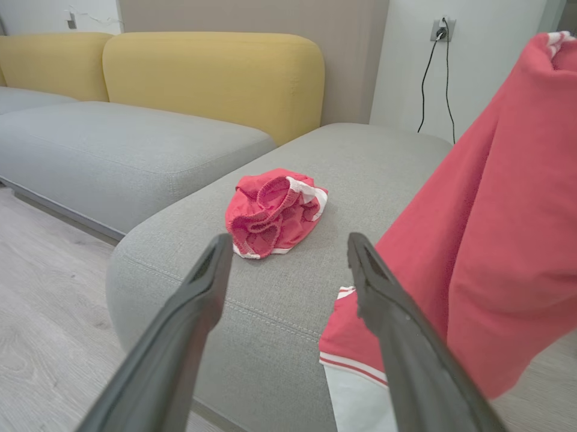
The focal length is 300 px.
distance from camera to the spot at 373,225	50.4cm
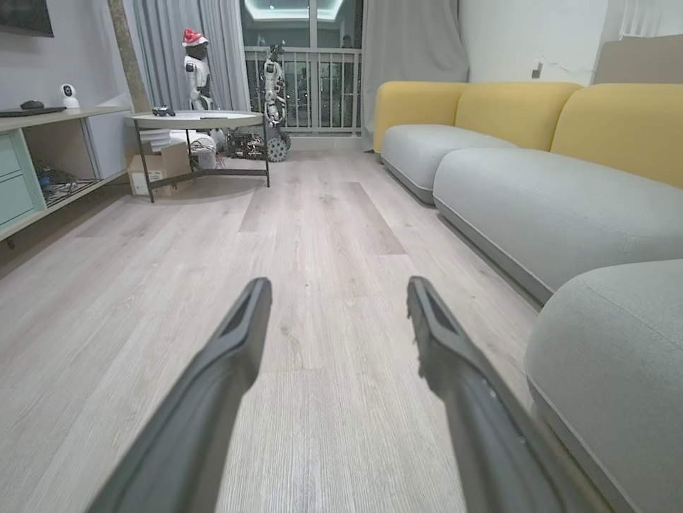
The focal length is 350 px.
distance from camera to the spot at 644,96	123.9cm
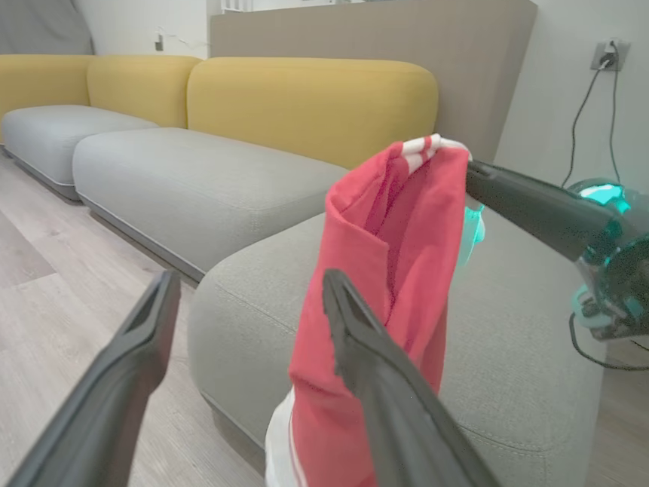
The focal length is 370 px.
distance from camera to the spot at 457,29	123.9cm
